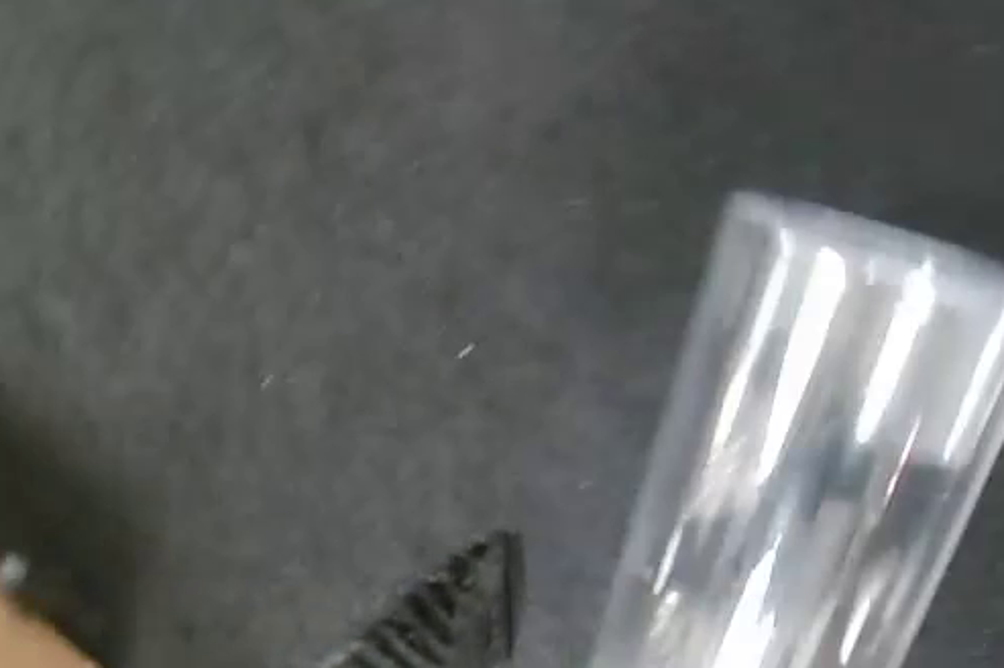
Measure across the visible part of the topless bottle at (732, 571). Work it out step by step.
True size ≈ 5.4 cm
Edges: (626, 539), (916, 626)
Size in pixels = sqrt((916 - 626)^2 + (626 - 539)^2) = 303 px
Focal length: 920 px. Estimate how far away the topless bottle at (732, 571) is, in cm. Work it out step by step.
Distance = focal length * true size / size in pixels = 920 * 5.4 / 303 = 16.4 cm
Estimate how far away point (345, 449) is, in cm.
18.0
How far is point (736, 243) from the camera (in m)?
0.16
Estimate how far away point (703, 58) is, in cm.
15.5
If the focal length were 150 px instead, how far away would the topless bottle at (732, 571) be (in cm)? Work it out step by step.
Distance = focal length * true size / size in pixels = 150 * 5.4 / 303 = 2.7 cm
